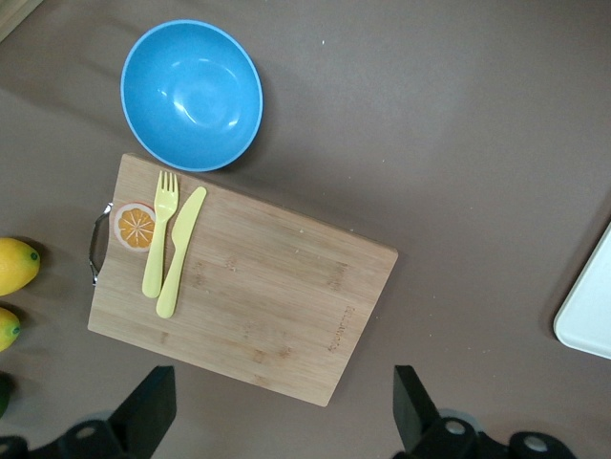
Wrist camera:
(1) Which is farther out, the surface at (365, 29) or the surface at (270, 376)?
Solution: the surface at (270, 376)
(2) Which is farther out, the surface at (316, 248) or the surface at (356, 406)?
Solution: the surface at (356, 406)
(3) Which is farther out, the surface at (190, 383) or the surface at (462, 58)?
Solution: the surface at (190, 383)
